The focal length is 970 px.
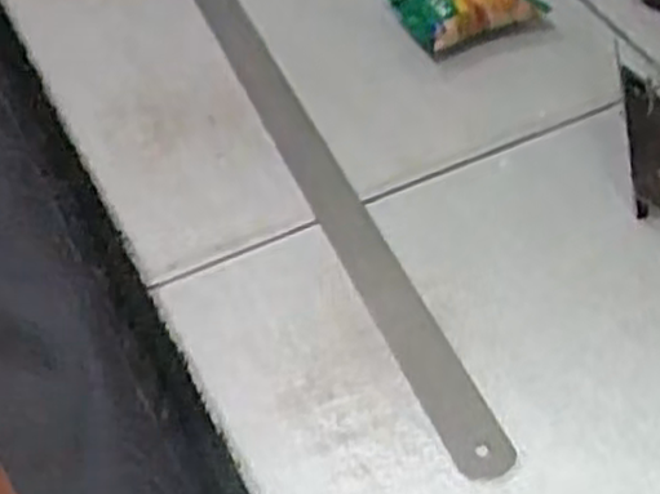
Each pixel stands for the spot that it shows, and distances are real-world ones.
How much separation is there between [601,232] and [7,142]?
1.199ft

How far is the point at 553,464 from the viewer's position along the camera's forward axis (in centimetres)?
47.6

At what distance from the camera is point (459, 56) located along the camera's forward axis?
0.636 meters

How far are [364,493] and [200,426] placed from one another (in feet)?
0.283

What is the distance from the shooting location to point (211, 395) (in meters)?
0.486

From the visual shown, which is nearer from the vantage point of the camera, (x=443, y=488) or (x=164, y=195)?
(x=443, y=488)

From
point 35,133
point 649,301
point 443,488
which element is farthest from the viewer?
point 35,133

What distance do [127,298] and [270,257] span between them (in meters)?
0.089

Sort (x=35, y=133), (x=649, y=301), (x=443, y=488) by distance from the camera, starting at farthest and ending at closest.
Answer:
1. (x=35, y=133)
2. (x=649, y=301)
3. (x=443, y=488)

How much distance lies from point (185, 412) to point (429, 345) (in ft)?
0.446

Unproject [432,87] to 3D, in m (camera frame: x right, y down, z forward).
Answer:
(0.065, -0.102, 0.623)

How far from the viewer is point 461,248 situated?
0.556 m

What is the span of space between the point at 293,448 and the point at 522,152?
0.788ft

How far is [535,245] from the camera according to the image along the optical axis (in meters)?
0.554

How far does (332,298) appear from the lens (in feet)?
1.747

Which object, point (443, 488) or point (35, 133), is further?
point (35, 133)

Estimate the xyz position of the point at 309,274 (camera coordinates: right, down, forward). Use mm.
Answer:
(-12, 15, 543)

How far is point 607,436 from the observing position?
484mm

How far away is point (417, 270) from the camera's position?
552 mm

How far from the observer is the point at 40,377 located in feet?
1.644

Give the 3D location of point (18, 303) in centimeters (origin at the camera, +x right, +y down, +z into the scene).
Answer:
(-17.3, 3.2, 52.9)

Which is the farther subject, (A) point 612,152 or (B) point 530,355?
(A) point 612,152

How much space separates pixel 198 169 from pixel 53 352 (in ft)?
0.478
